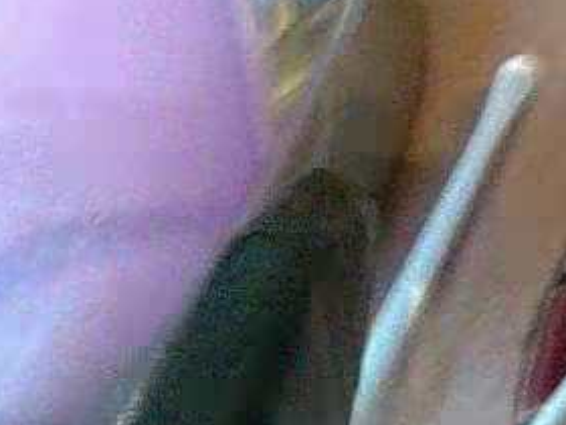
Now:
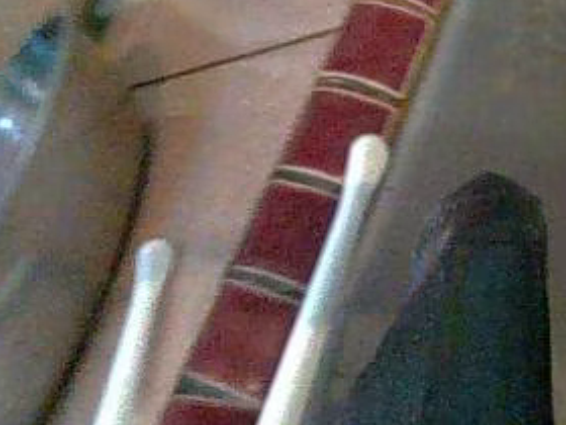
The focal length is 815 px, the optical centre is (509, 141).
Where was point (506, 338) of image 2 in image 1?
on the gripper
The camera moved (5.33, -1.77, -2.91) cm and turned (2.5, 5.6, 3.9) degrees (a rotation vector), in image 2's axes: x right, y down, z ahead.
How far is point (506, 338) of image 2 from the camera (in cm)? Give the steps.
Match in image 1: it moves with the camera, so can't triangulate
Depth: about 6.6 cm
